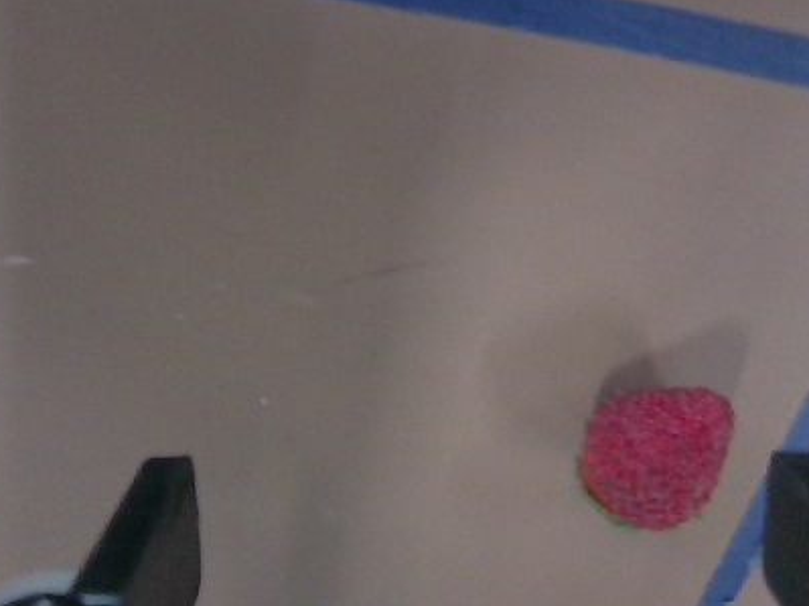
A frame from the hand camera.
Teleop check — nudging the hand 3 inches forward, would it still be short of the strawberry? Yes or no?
no

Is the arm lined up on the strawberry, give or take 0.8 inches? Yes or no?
no

